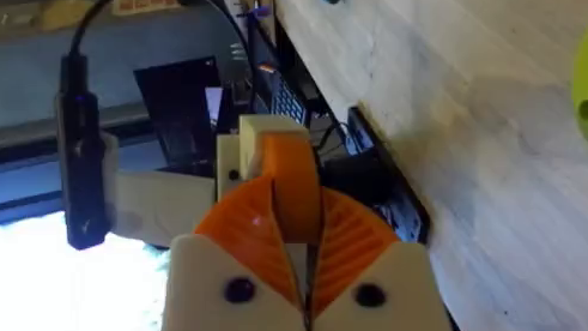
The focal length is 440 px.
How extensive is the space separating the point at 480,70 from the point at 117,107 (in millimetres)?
2657

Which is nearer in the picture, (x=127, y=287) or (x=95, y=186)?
(x=95, y=186)

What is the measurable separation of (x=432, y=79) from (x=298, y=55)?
1.589ft

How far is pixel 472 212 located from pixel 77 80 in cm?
32.0

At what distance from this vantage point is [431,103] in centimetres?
37.6

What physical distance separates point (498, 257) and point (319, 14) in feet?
1.447

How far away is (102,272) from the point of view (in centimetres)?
238.2

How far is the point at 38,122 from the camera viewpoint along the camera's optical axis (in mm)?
2488

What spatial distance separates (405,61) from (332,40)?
21.8cm

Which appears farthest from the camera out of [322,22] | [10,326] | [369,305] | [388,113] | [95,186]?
[10,326]

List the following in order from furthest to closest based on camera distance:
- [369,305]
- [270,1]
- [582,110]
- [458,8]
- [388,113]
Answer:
1. [270,1]
2. [388,113]
3. [458,8]
4. [582,110]
5. [369,305]

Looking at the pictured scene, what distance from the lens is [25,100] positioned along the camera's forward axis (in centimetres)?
240.7

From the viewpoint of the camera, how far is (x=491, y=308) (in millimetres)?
348

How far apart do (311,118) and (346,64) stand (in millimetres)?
230

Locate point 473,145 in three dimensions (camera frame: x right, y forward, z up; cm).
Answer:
(13.5, 32.8, 1.5)

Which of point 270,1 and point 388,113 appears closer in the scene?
point 388,113

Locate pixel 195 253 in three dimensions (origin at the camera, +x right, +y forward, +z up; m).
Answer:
(-0.034, 0.151, -0.030)

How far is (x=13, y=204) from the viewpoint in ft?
8.419

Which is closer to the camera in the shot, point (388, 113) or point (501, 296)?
point (501, 296)

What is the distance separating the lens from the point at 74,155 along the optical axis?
1.101 ft

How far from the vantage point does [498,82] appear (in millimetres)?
287

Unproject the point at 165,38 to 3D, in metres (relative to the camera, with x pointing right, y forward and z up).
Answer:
(-0.735, 2.545, 0.726)

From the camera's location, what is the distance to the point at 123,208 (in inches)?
13.55
